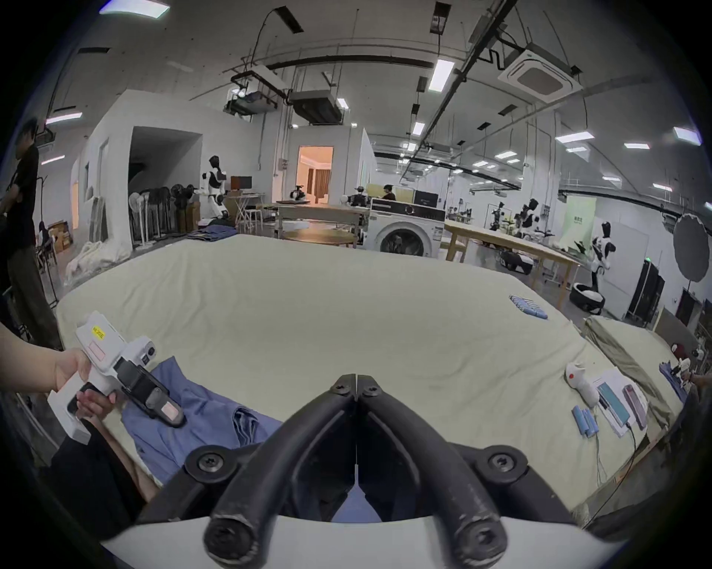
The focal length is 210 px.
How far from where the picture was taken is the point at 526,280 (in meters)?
3.060

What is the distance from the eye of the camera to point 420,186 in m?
7.394

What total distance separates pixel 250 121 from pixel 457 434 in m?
7.433

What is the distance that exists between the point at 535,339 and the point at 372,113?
9.568m

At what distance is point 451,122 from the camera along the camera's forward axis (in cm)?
647.7

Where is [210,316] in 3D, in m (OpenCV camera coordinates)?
(-0.325, 0.071, 0.397)

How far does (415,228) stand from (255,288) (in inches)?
50.89

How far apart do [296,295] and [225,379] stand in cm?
30.8

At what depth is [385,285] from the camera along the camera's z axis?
68.3 cm

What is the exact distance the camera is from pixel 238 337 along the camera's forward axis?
14.03 inches

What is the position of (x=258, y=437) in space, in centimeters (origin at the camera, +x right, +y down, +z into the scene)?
(-11.7, 18.5, 19.3)

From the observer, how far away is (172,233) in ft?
11.269

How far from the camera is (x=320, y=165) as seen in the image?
6.046 metres

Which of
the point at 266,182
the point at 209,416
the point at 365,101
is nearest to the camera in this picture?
the point at 209,416

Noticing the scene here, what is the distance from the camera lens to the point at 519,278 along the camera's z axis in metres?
3.140

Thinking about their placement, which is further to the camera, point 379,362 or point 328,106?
point 328,106

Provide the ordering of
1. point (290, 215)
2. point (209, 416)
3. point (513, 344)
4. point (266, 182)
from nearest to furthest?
point (209, 416) < point (513, 344) < point (290, 215) < point (266, 182)

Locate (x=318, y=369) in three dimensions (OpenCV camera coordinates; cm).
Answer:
(-6.1, 13.7, 32.0)

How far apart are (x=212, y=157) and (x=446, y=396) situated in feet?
14.568

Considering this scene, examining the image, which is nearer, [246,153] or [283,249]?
[283,249]

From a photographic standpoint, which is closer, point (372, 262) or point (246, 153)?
point (372, 262)

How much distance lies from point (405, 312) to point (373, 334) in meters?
0.144

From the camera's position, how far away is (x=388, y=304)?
1.830ft
